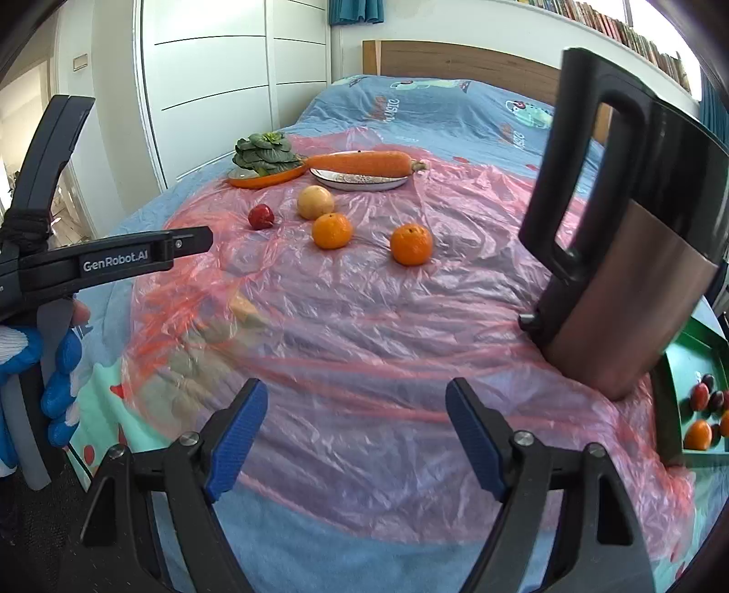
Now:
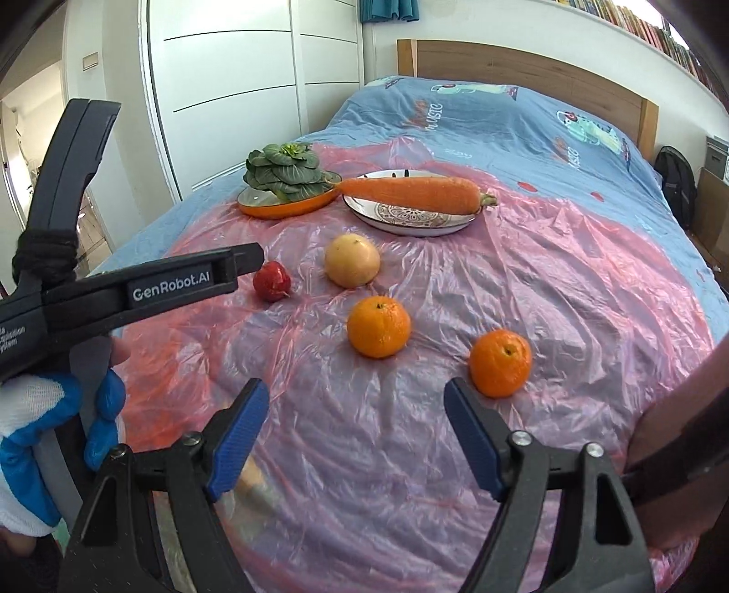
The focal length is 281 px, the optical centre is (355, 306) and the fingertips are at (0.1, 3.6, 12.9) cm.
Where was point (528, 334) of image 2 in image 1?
[433, 233]
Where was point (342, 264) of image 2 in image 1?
[309, 204]
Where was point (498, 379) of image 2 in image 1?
[406, 251]
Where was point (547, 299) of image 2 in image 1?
[452, 217]
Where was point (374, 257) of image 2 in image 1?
[330, 199]
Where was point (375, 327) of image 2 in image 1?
[328, 227]
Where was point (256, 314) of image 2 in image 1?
[252, 233]
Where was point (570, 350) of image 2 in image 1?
[467, 241]
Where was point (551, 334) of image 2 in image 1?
[452, 233]
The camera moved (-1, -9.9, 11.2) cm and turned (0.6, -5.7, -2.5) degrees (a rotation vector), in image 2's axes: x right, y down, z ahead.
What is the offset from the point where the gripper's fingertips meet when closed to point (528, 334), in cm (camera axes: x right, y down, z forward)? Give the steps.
Same point in image 1: (433, 233)
Lens distortion: too large to triangulate
Estimated depth ≈ 18.8 cm
Right of the camera ≈ 13.4 cm
Down from the camera ≈ 2.2 cm
From the fingertips = (right, down, depth) − fingertips = (13.4, 2.2, 18.8) − (0.1, 3.6, 12.9) = (13.3, -1.4, 5.9) cm
Would the fingertips close on that exact spot? no
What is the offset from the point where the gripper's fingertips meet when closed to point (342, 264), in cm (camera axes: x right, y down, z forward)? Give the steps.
Same point in image 1: (309, 204)
Lens distortion: too large to triangulate
Estimated depth ≈ 24.9 cm
Right of the camera = (x − centre x) × depth / focal length = (342 − 355) × 24.9 / 281 = -1.2 cm
Down from the camera = (y − centre y) × depth / focal length = (264 − 306) × 24.9 / 281 = -3.7 cm
From the fingertips = (right, down, depth) − fingertips = (-1.2, -3.7, 24.9) − (0.1, 3.6, 12.9) = (-1.3, -7.3, 12.0) cm
Would the fingertips close on that exact spot? no
